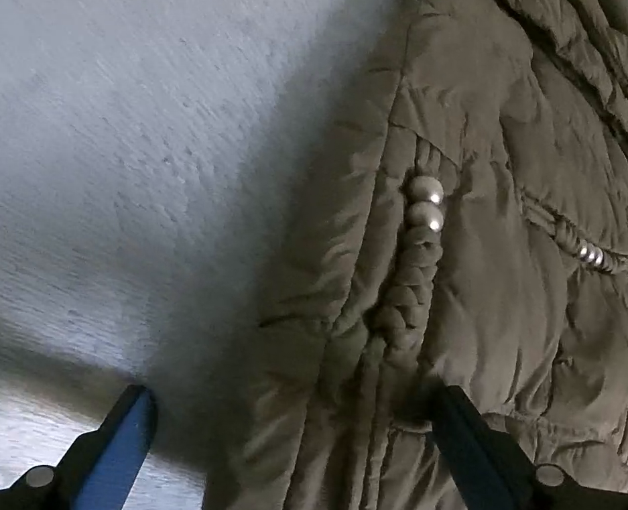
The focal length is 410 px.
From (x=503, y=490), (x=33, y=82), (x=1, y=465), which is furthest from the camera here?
(x=33, y=82)

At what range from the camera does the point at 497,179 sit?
0.493ft

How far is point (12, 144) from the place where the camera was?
0.107 meters

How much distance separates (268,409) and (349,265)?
43 mm

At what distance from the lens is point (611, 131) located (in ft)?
0.938

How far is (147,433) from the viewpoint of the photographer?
0.334 feet

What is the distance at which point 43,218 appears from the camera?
4.22 inches

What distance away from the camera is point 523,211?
0.161 meters

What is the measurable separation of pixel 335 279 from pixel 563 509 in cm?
7.8

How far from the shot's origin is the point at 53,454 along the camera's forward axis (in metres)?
0.095

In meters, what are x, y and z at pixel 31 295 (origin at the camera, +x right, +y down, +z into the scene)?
(-0.083, 0.011, 0.100)

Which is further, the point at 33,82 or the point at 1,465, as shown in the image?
the point at 33,82

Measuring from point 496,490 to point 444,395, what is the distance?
0.036m

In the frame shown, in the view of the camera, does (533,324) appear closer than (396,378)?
No

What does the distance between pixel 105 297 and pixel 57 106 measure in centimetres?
7.2

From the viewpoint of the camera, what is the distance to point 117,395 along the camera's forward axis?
0.107m

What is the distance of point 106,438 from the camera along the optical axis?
0.077 m

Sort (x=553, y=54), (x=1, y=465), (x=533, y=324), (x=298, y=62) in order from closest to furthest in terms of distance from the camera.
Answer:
(x=1, y=465), (x=533, y=324), (x=298, y=62), (x=553, y=54)

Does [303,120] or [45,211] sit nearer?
[45,211]

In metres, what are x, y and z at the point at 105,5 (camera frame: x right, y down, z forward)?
(-0.088, -0.111, 0.138)

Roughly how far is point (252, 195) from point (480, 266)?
8.1 cm

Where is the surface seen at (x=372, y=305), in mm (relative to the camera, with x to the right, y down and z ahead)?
(16, 14, 111)

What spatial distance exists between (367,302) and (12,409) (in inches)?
4.30
